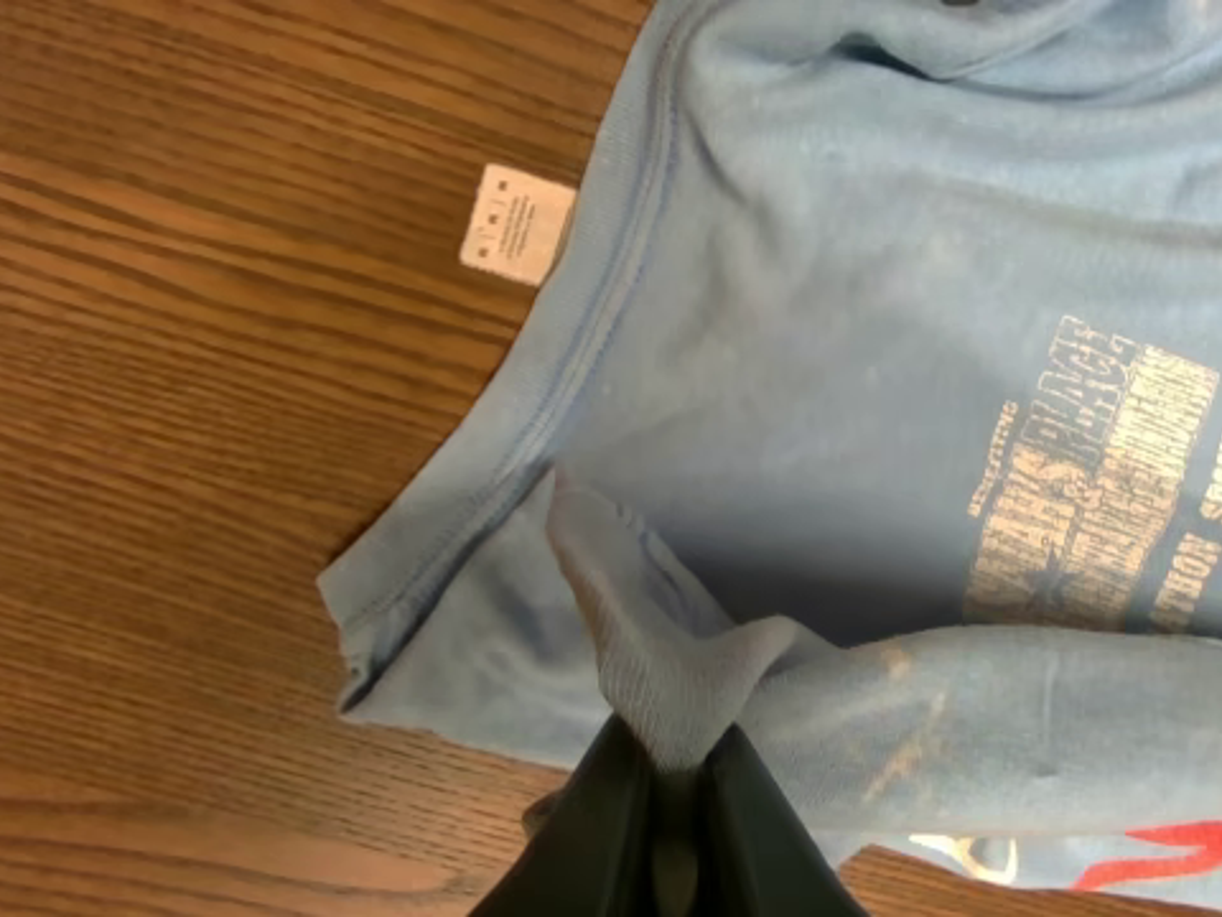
In a left-to-right scan of the image, is the cloth seen at (1001,345) met after or before the midpoint?
Answer:
After.
Is the cloth seen at (1001,345) farther from the right or left edge of the photo?
Answer:
Left.
